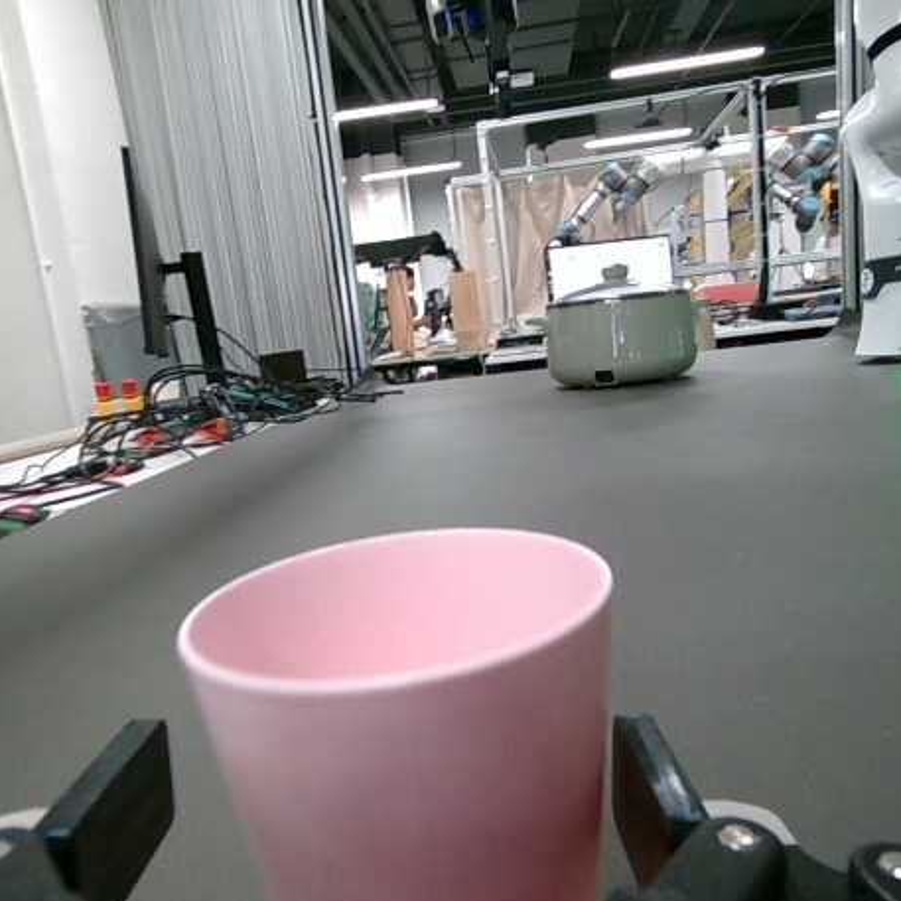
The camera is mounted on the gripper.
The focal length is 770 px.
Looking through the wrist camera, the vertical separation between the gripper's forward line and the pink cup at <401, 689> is 3.9cm up.
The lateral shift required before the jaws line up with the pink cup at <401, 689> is 0.5cm right.
